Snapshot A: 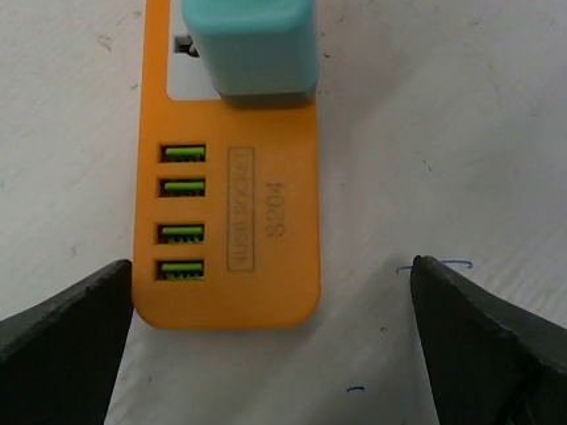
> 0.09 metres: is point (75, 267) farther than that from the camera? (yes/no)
yes
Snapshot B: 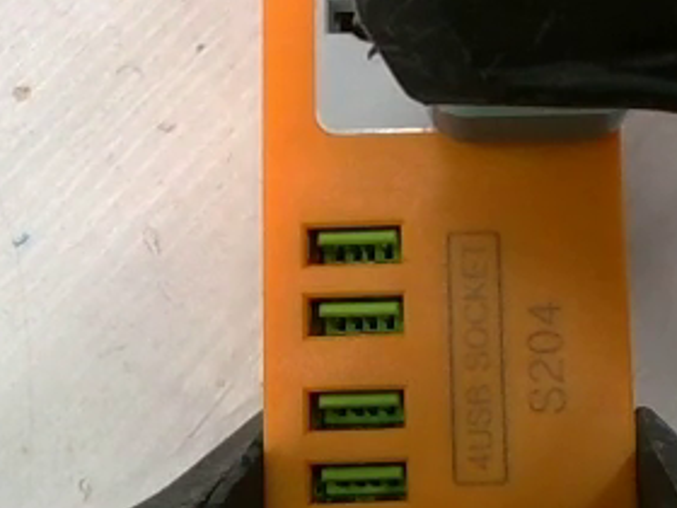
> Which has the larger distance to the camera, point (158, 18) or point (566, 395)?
point (158, 18)
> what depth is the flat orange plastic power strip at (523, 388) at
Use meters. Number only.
0.120
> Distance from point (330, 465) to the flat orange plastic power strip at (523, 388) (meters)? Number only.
0.027
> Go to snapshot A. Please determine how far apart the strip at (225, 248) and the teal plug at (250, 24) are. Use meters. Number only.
0.058
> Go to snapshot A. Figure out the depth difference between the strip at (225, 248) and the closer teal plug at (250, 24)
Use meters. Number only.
0.037
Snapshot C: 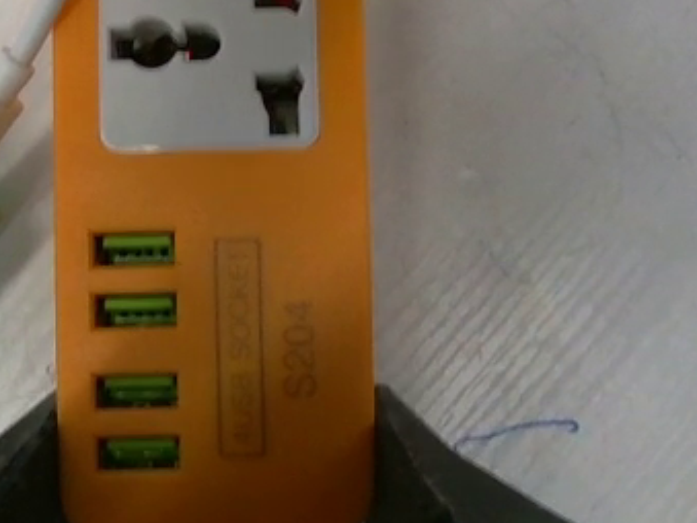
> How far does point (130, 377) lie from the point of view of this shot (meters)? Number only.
0.118
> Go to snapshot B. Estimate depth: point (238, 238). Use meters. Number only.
0.166
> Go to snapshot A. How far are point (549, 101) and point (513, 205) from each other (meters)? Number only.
0.038
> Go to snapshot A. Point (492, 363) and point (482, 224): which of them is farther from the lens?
point (482, 224)
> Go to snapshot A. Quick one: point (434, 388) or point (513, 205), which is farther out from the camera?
point (513, 205)
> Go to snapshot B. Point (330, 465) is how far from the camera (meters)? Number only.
0.123
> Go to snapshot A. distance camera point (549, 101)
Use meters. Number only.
0.165
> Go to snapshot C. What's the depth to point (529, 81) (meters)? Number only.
0.157
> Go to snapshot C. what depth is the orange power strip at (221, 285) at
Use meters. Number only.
0.119
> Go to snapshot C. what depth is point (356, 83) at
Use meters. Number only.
0.123
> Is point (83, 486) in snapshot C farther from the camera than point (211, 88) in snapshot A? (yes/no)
no
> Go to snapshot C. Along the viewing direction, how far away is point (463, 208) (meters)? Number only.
0.155
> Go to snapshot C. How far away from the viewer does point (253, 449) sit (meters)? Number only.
0.119
